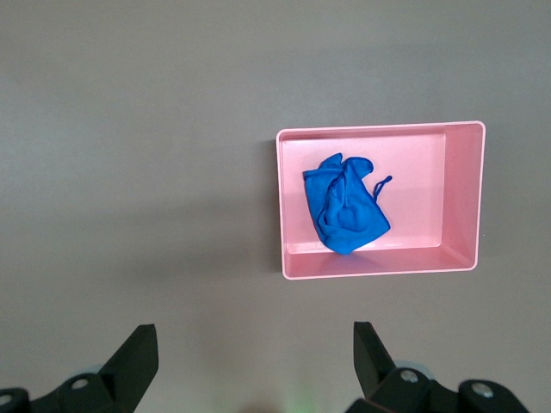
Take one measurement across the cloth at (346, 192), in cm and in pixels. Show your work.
True span ≈ 16.9 cm
Opposite edges: (328, 157), (372, 240)
Span in the image = √((372 − 328)² + (240 − 157)²) = 94 px
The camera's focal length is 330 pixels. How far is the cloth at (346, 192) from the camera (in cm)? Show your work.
Depth = focal length × true span / span in the image = 330 × 16.9 / 94 = 59.3 cm
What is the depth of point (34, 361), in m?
0.680
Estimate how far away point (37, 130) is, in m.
0.594
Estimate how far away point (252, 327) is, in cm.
66.4
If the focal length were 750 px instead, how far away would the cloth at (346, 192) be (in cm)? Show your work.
Depth = focal length × true span / span in the image = 750 × 16.9 / 94 = 134.8 cm
